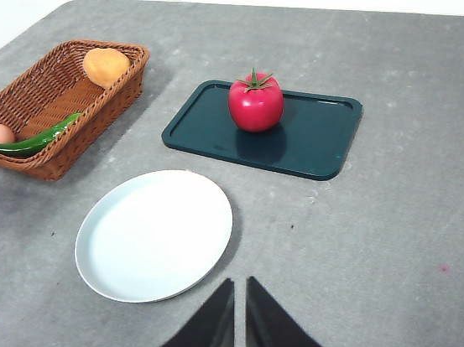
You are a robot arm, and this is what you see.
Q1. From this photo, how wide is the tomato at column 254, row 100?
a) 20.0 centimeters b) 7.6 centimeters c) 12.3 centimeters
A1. b) 7.6 centimeters

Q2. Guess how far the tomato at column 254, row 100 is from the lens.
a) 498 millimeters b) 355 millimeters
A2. a) 498 millimeters

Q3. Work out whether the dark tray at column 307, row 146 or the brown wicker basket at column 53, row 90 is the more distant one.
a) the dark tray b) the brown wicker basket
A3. b) the brown wicker basket

